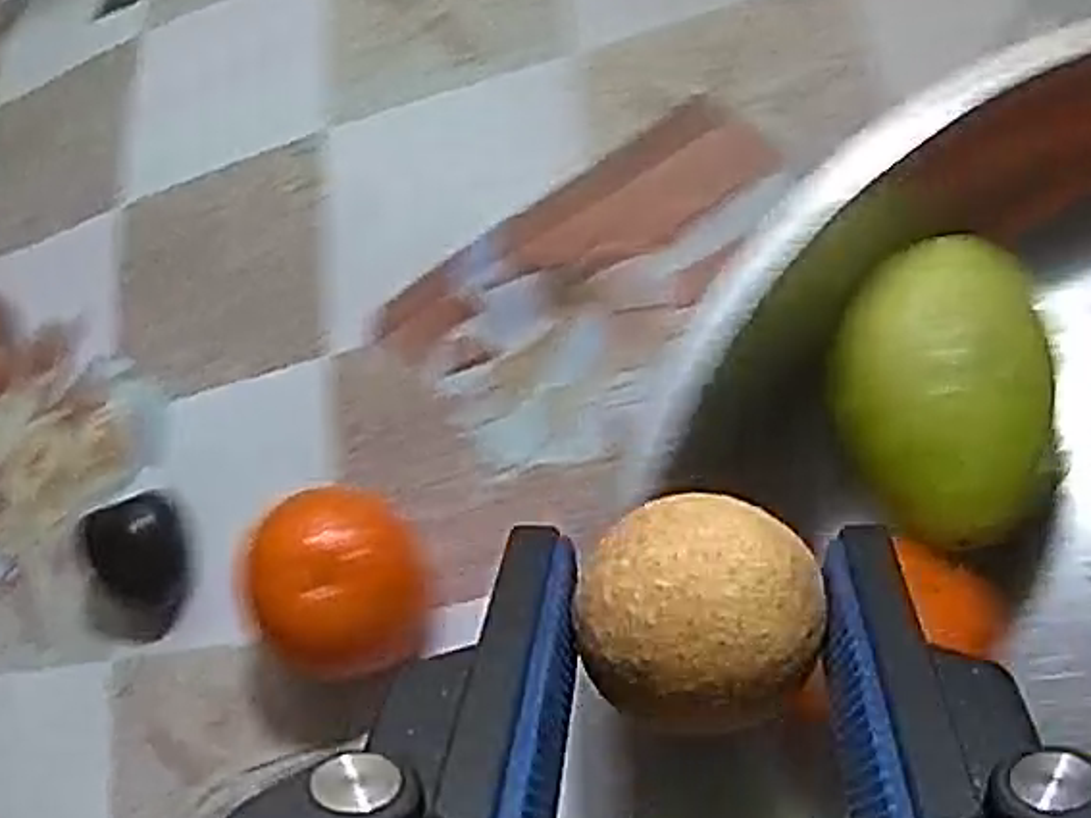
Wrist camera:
In image pixels, stepping by dx = x of the dark fruit at (135,549) minus x of the green fruit at (943,391) moves you which way, left or right?
A: left B: right
Answer: A: left
If this camera image were flipped horizontally once, which side of the dark fruit at (135,549) would the green fruit at (943,391) be on: left or right?
A: left B: right
Answer: A: left
